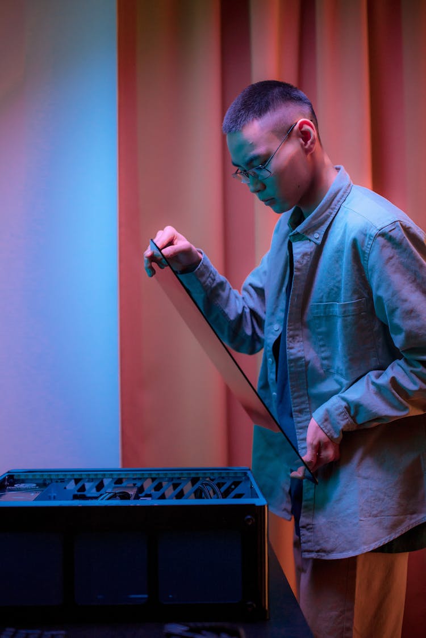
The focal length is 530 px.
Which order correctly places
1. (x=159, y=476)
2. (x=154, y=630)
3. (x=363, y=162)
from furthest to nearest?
(x=363, y=162) > (x=159, y=476) > (x=154, y=630)

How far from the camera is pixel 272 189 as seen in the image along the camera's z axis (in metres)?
1.05

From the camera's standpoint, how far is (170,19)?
5.20 ft

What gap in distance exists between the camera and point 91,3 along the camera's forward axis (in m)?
1.69

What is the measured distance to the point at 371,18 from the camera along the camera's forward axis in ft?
5.41

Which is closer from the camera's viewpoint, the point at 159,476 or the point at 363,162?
the point at 159,476

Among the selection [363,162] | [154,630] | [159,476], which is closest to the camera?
[154,630]

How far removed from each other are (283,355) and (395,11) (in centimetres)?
124

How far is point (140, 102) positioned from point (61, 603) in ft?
4.46

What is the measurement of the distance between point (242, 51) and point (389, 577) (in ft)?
4.89

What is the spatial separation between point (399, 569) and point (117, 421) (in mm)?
966

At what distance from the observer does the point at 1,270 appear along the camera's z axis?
1.68 meters

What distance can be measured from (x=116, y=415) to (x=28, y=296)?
18.7 inches

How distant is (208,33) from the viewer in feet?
5.17

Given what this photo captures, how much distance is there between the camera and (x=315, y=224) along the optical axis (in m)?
1.05

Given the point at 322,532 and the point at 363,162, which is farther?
the point at 363,162

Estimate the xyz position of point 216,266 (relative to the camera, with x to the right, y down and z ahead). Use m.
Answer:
(0.01, -0.16, 1.59)

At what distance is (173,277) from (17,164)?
3.62 feet

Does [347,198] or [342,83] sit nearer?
[347,198]

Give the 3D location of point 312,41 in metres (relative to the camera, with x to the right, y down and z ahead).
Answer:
(0.31, -0.87, 1.65)

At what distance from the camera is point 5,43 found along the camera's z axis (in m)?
1.68

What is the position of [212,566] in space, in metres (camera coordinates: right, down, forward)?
(0.00, 0.33, 0.71)

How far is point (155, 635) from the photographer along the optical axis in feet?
2.21
